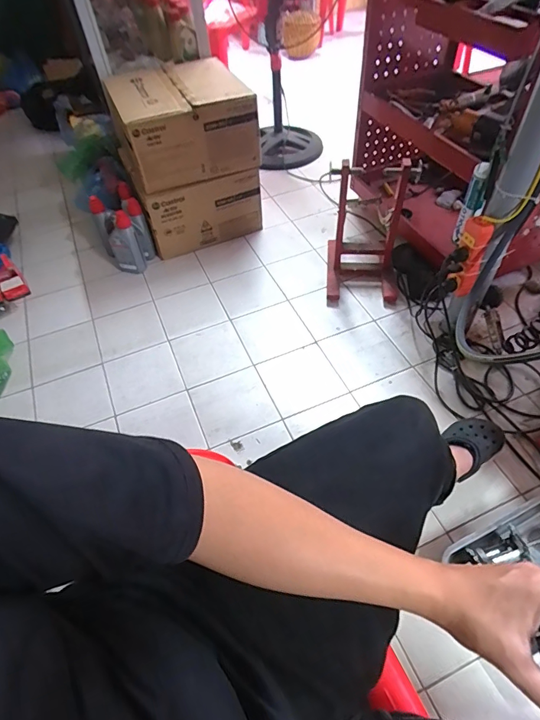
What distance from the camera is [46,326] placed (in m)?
1.399

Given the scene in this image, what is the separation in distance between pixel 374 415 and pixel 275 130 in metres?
1.923

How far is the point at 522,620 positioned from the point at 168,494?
0.272 meters

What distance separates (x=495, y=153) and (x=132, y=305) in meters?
1.141

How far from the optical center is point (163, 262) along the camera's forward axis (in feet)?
5.245

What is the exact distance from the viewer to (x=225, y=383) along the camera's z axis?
1207mm

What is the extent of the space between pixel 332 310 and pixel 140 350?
0.625 metres

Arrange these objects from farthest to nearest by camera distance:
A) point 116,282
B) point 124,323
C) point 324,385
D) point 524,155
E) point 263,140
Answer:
1. point 263,140
2. point 116,282
3. point 124,323
4. point 324,385
5. point 524,155

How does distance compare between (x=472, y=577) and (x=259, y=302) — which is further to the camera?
(x=259, y=302)

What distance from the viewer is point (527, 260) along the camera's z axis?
1371 mm

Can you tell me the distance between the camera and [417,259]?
1.575m

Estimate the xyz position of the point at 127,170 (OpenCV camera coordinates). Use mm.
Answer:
(-510, -677, 1509)

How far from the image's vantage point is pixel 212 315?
138.6 centimetres

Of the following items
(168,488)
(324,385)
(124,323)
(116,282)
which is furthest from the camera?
(116,282)

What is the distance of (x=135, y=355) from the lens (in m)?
1.297

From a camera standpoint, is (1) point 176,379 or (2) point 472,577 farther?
(1) point 176,379

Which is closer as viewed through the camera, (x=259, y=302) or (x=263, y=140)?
(x=259, y=302)

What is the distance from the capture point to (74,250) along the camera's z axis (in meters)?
1.764

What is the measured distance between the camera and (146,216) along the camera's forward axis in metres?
1.483

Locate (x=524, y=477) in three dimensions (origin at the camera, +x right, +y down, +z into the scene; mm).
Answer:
(588, 272, 973)

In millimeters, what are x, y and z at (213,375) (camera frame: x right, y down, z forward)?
(-165, 44, 1231)

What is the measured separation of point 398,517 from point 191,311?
1106 millimetres

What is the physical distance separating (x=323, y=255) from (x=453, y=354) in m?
0.629
